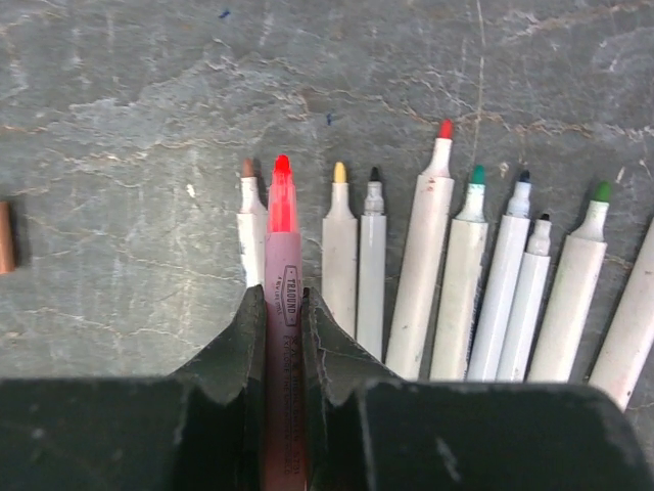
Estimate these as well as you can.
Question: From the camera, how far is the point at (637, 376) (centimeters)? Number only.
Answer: 16.8

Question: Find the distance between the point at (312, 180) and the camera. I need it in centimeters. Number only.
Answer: 17.0

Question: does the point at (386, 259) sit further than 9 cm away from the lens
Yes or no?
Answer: Yes

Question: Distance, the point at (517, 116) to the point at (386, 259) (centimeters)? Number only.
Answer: 6.9

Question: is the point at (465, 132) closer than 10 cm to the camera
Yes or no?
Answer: No

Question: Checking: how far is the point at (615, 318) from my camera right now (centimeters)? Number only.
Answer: 16.8

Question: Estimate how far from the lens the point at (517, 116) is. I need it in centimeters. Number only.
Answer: 16.2

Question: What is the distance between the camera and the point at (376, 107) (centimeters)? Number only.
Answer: 16.5

